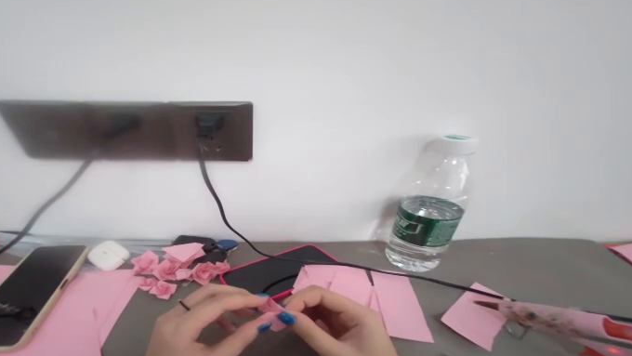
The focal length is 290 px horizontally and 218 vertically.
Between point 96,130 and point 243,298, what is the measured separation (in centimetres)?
25.8

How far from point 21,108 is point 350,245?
1.476ft

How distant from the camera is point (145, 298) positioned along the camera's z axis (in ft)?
0.946

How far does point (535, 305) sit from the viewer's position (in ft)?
1.047

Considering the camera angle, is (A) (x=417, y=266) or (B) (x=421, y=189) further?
(A) (x=417, y=266)

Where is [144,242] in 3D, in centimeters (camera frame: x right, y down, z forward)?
(-25.1, 12.8, 38.0)

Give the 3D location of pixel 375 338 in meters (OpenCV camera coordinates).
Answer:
(0.044, 0.165, 0.235)

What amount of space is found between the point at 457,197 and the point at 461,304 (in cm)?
15.4

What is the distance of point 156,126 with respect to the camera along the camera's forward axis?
0.885 feet

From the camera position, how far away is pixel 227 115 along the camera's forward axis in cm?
28.0

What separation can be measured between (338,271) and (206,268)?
16.2cm

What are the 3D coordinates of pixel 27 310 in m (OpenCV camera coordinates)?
(-0.305, 0.190, 0.240)

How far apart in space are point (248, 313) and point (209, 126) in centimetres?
23.2

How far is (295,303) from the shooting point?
0.808 ft

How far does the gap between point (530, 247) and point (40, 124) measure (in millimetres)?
657

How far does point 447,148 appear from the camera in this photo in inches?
13.06

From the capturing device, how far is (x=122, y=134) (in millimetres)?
267

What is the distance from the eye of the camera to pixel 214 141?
0.294 meters

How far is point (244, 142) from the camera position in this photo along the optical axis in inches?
11.88

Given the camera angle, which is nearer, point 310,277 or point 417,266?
point 310,277
